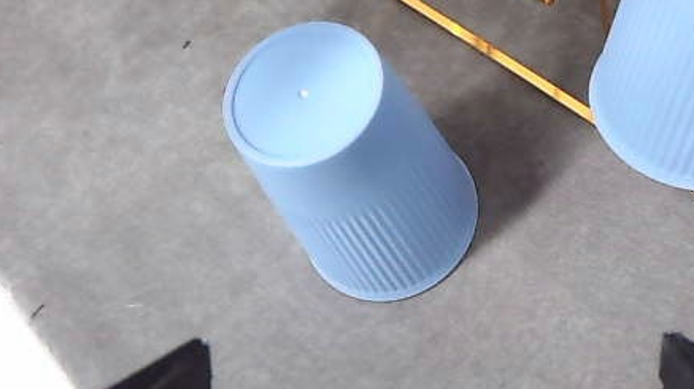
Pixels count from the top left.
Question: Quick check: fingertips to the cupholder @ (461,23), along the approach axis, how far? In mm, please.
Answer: 266 mm

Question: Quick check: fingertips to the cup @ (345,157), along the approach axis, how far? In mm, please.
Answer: 111 mm

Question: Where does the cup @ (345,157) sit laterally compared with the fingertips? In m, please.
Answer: left: 0.029 m

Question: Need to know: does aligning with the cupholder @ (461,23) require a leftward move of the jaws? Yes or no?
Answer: no

